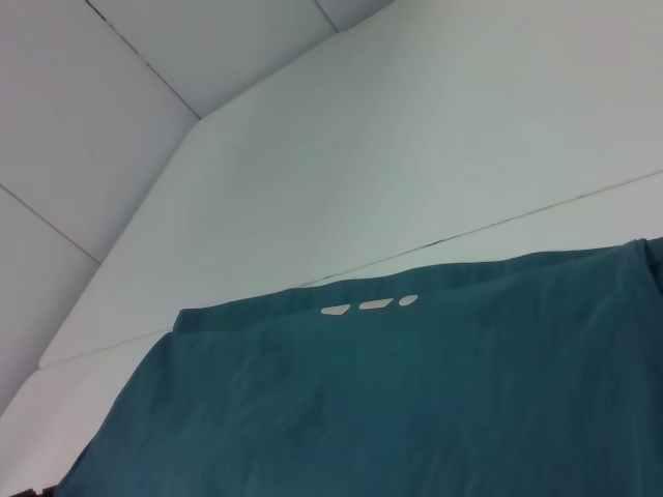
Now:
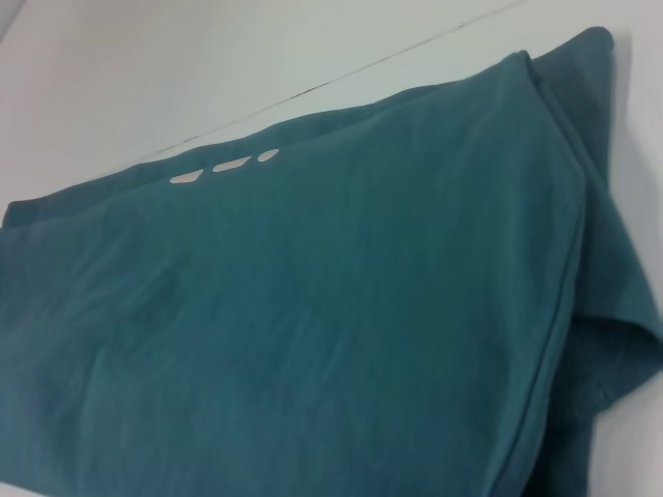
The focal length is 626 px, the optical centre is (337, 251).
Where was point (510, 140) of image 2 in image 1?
[629, 323]
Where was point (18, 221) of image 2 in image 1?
[187, 326]
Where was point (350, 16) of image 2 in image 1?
[485, 179]
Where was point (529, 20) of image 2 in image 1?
[650, 208]
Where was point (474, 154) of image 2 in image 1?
[596, 331]
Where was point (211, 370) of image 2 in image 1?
[352, 496]
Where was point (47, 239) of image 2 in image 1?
[211, 348]
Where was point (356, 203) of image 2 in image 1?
[486, 359]
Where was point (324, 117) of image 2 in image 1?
[458, 272]
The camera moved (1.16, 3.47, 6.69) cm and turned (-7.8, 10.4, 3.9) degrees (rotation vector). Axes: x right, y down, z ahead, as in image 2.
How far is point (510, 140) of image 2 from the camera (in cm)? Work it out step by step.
Same point in image 1: (629, 323)
Lens distortion: small
Corrected for the turn = (629, 323) rotated by (7.8, -10.4, -3.9) degrees = (500, 221)
Parallax in y = 221 - 140 = 81 px
Pixels from centre = 221 - 251 = -30 px
Depth = (focal length * move down - pixels from centre * move ahead) / parallax = (626 * 3.47 - (-30) * 6.69) / 81 = (2172.22 - (-200.7)) / 81 = 2372.92 / 81 = 29.3 cm
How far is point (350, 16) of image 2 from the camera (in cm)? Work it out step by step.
Same point in image 1: (485, 179)
Lens distortion: small
Corrected for the turn = (485, 179) rotated by (7.8, -10.4, -3.9) degrees = (363, 87)
Parallax in y = 87 - 16 = 71 px
Pixels from centre = 87 - 251 = -164 px
Depth = (focal length * move down - pixels from centre * move ahead) / parallax = (626 * 3.47 - (-164) * 6.69) / 71 = (2172.22 - (-1097.16)) / 71 = 3269.38 / 71 = 46.0 cm
